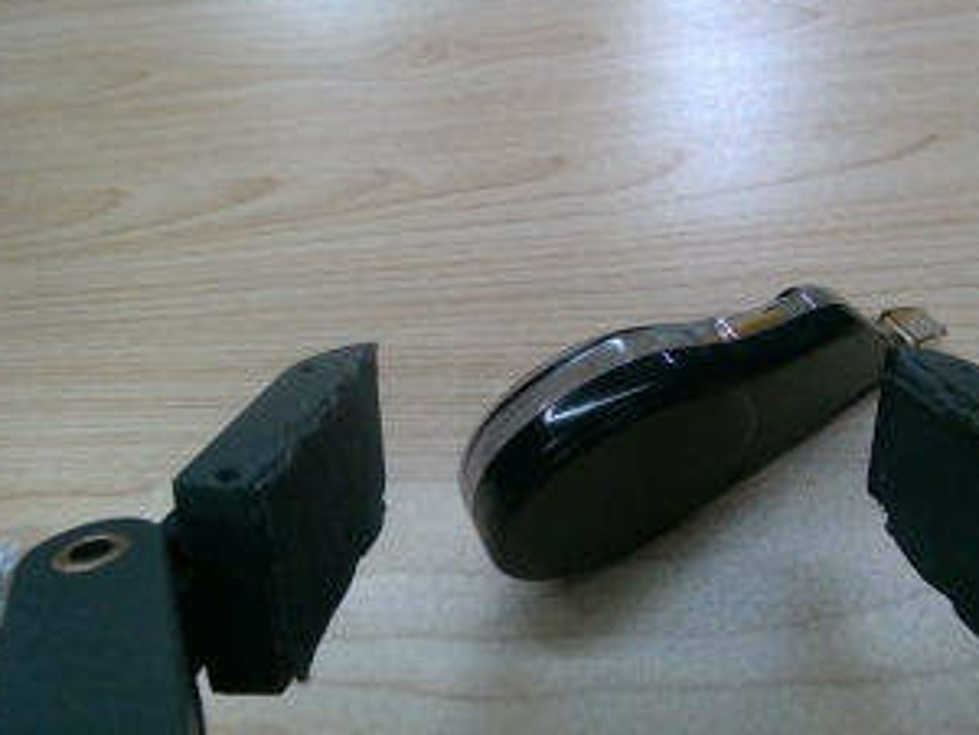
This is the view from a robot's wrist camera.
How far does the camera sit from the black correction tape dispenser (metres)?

0.107

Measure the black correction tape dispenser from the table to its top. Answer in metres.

0.042

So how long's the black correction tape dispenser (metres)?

0.076

